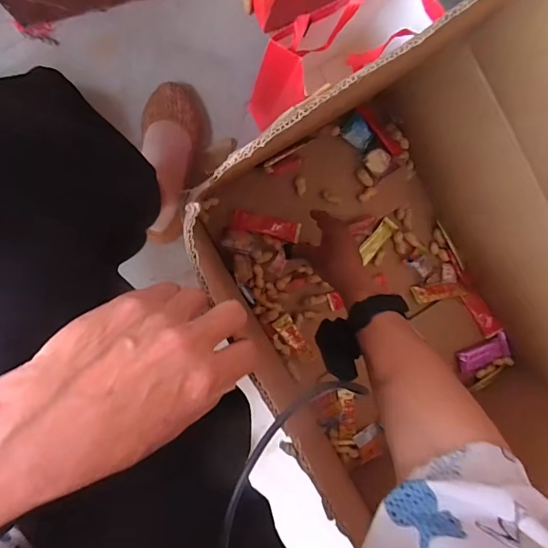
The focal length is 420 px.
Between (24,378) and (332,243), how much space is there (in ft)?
1.27

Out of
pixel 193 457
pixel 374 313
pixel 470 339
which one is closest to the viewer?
pixel 193 457

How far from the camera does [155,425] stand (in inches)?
8.25

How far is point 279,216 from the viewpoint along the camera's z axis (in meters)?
0.68

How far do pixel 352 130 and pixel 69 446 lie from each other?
60.7cm

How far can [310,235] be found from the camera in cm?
68.5

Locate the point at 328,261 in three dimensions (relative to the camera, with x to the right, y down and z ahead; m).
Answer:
(0.066, -0.017, 0.523)

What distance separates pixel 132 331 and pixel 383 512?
19.1 cm

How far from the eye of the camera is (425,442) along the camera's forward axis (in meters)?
0.34

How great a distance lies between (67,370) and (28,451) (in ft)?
0.12

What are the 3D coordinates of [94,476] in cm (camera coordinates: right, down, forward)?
(-8.4, 9.4, 20.0)

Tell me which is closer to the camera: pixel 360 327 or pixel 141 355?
pixel 141 355

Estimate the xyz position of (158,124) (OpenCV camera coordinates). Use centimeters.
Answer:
(-17.4, -22.5, 61.5)

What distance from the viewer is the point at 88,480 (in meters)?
0.20

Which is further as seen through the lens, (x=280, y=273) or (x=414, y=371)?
(x=280, y=273)

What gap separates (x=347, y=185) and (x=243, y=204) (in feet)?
0.55

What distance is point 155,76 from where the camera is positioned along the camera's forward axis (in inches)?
25.74

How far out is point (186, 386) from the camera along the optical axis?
0.707 feet

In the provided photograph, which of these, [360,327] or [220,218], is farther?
[220,218]

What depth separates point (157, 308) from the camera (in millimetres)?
231

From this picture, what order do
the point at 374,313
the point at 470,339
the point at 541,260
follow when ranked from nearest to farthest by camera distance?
1. the point at 374,313
2. the point at 541,260
3. the point at 470,339

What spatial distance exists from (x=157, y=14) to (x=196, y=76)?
4.19 inches

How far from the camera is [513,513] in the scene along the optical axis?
242 millimetres
